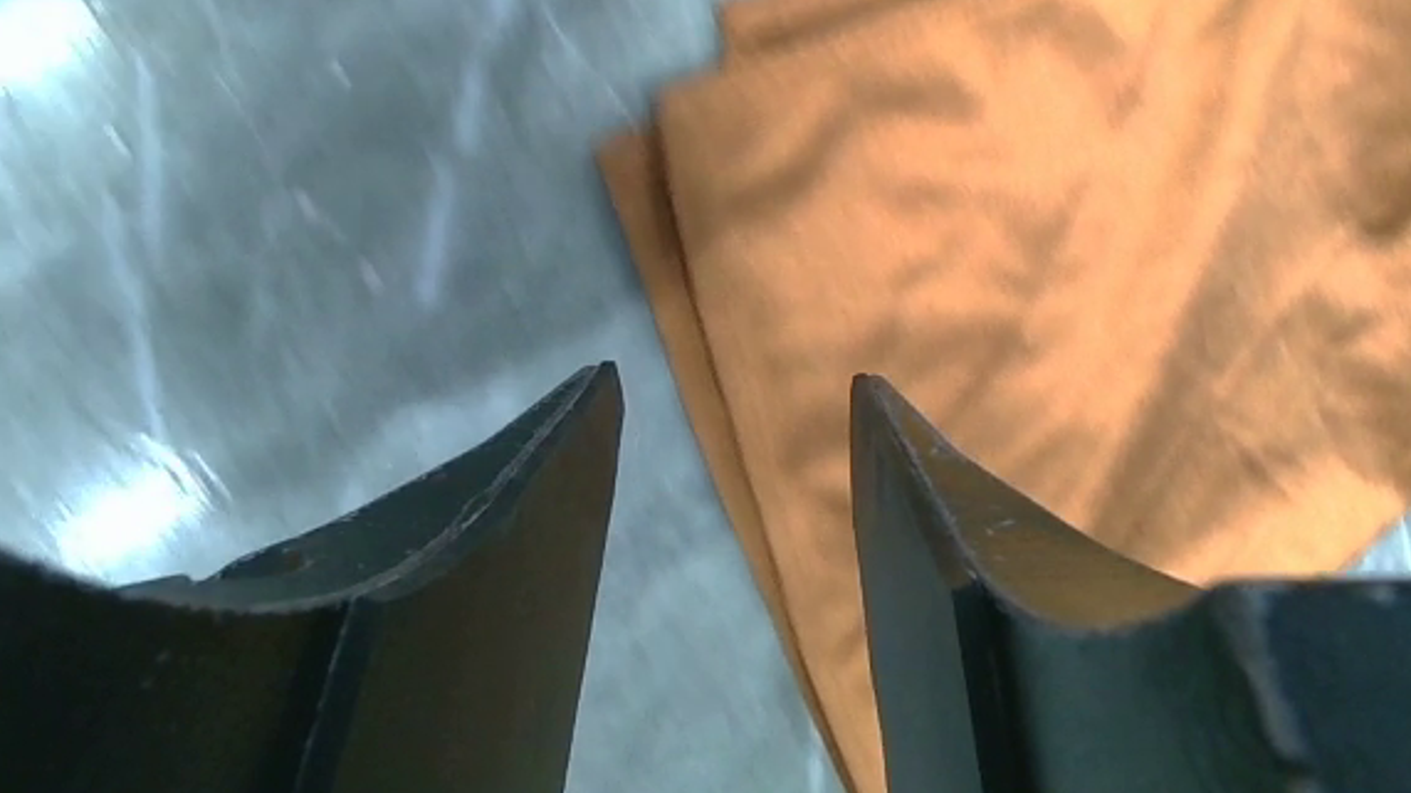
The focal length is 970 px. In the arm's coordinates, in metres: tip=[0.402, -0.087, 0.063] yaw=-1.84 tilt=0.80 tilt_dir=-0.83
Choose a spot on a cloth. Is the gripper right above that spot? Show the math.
Cloth: pixel (1105, 176)
Where the gripper would land: (619, 318)
Error right in the picture ≈ 0.132 m
Error up in the picture ≈ 0.021 m
Picture right, in the arm's axes = (cos(yaw), sin(yaw)) = (cos(-1.84), sin(-1.84)) = (-0.266, -0.964)
Picture up, in the arm's axes = (-sin(yaw), cos(yaw)) = (0.964, -0.266)
Move = error right × picture right + error up × picture up = 0.132 × (-0.266, -0.964) + 0.021 × (0.964, -0.266) = (-0.015, -0.133) m
New position = tip + move = (0.402, -0.087) + (-0.015, -0.133) = (0.387, -0.220) m
Length of the move = √((-0.015)² + (-0.133)²) = 0.134 m
Lined up (within 0.02 m)? 0.134 ≥ 0.02, so no
